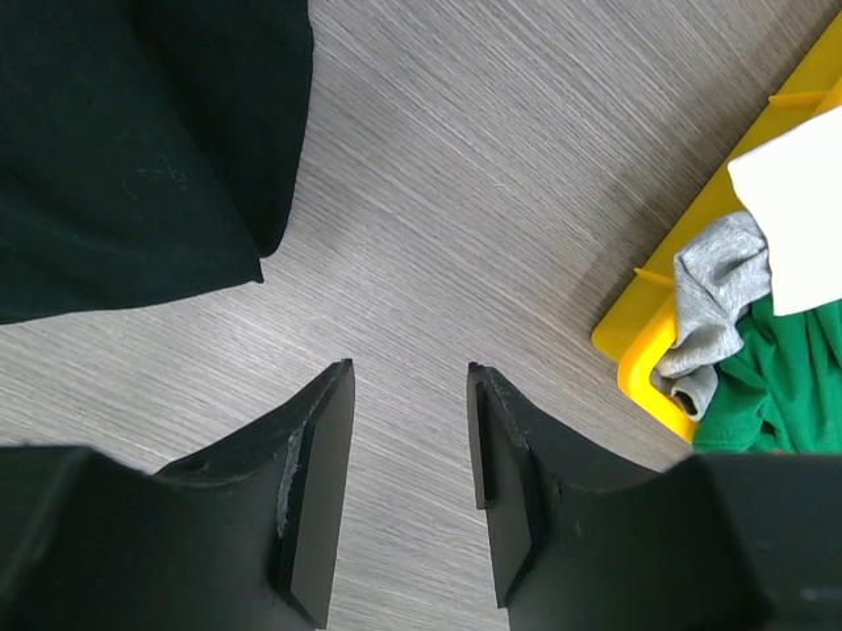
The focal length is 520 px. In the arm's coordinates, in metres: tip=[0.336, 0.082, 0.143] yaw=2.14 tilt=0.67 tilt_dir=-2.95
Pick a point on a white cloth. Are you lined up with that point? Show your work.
White cloth: pixel (787, 180)
Going straight down, the gripper lands at: (348, 288)
Error right in the image ~ 0.198 m
Error up in the image ~ 0.057 m
Image right, in the arm's axes = (cos(yaw), sin(yaw)) = (cos(2.14), sin(2.14)) = (-0.539, 0.842)
Image up, in the arm's axes = (-sin(yaw), cos(yaw)) = (-0.842, -0.539)
Move = error right * image right + error up * image up = 0.198 * (-0.539, 0.842) + 0.057 * (-0.842, -0.539) = (-0.155, 0.136) m
Goal = tip + move = (0.336, 0.082) + (-0.155, 0.136) = (0.181, 0.218) m
Distance to move = sqrt((-0.155)**2 + 0.136**2) = 0.206 m
Lined up (within 0.02 m)? 0.206 >= 0.02, so no
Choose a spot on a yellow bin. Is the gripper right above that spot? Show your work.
Yellow bin: pixel (636, 331)
Going straight down, the gripper lands at: (348, 288)
Error right in the image ~ 0.150 m
Error up in the image ~ -0.024 m
Image right, in the arm's axes = (cos(yaw), sin(yaw)) = (cos(2.14), sin(2.14)) = (-0.539, 0.842)
Image up, in the arm's axes = (-sin(yaw), cos(yaw)) = (-0.842, -0.539)
Move = error right * image right + error up * image up = 0.150 * (-0.539, 0.842) + (-0.024) * (-0.842, -0.539) = (-0.061, 0.139) m
Goal = tip + move = (0.336, 0.082) + (-0.061, 0.139) = (0.275, 0.221) m
Distance to move = sqrt((-0.061)**2 + 0.139**2) = 0.152 m
Lined up (within 0.02 m)? 0.152 >= 0.02, so no
